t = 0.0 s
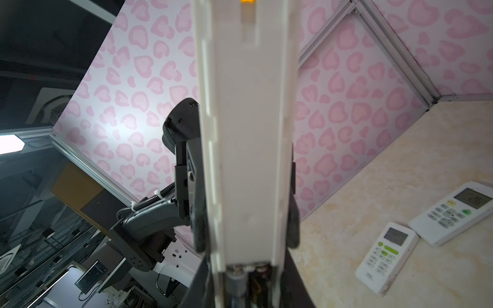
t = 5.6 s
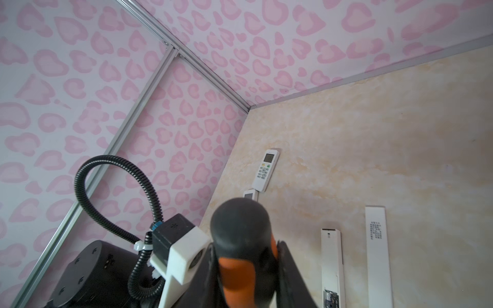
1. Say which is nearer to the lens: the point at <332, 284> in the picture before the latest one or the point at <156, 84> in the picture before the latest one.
The point at <332, 284> in the picture before the latest one.
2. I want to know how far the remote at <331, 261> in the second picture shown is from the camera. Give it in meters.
Roughly 0.30 m.
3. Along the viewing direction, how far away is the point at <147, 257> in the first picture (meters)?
Roughly 0.36 m.
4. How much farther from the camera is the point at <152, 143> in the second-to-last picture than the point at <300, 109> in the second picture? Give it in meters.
0.12 m.
